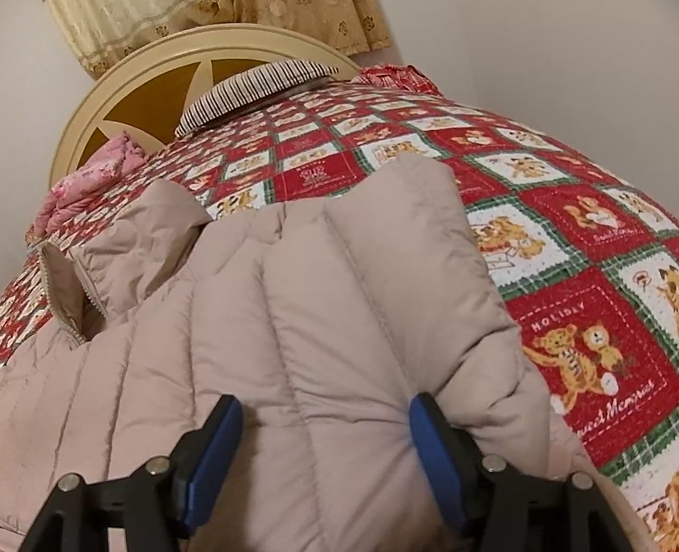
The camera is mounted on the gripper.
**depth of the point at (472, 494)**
About 2.3 inches

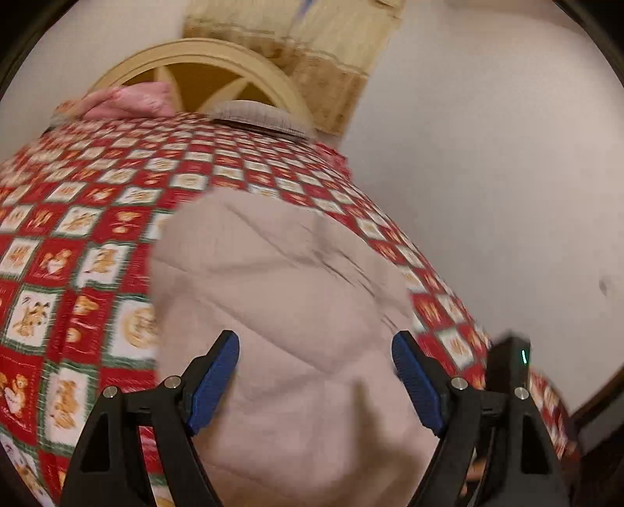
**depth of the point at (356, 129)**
About 68.1 inches

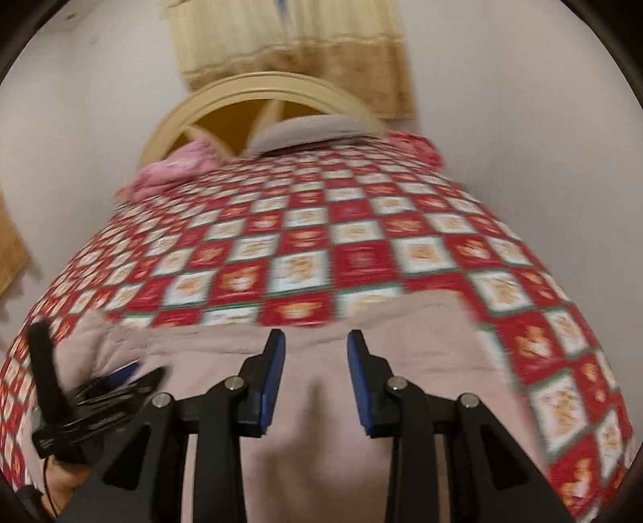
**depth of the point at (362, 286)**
About 12.8 inches

